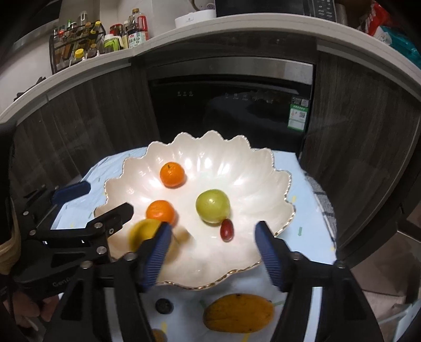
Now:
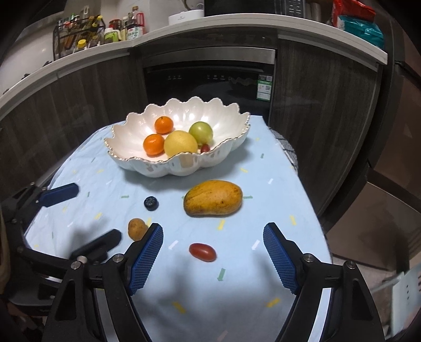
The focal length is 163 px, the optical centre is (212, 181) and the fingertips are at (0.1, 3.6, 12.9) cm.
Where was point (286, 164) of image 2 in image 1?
[326, 239]
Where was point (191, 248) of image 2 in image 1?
out of view
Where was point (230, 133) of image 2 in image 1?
[260, 196]
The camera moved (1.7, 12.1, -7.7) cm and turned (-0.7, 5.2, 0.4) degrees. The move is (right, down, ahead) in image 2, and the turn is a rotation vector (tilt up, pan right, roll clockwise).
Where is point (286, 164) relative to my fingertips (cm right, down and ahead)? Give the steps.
In image 1: (326, 239)
Lens distortion: too large to triangulate
Depth ≈ 27.5 cm
Right of the camera ≈ 13.5 cm
Down from the camera ≈ -3.1 cm
From the fingertips = (right, down, depth) - fingertips = (13.5, -3.1, 27.5) - (0.1, 3.6, 12.9) = (13.4, -6.7, 14.6) cm
Would the fingertips close on that exact spot? no
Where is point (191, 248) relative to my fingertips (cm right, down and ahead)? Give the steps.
In image 1: out of view, so can't triangulate
Depth ≈ 16.8 cm
Right of the camera ≈ -2.4 cm
Down from the camera ≈ 7.4 cm
From the fingertips = (right, down, depth) - fingertips = (-2.4, 7.4, 16.8) - (0.1, 3.6, 12.9) = (-2.5, 3.8, 3.9) cm
Would the fingertips close on that exact spot? no
